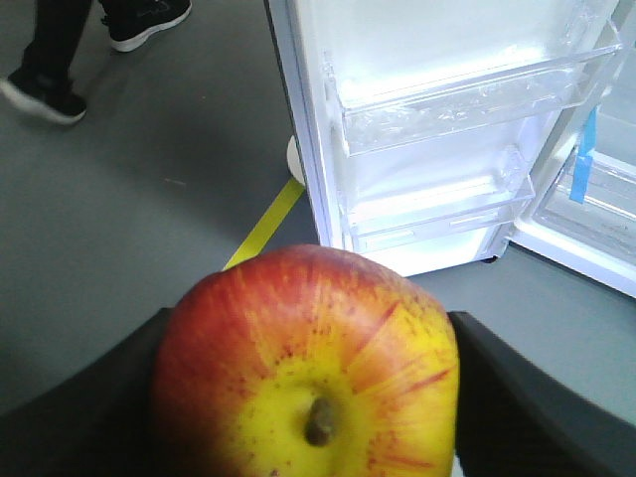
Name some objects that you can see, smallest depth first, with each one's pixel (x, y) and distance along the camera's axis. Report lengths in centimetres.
- white refrigerator: [429, 134]; 52.0 cm
- black shoe: [42, 96]; 144.4 cm
- black shoe: [130, 32]; 165.4 cm

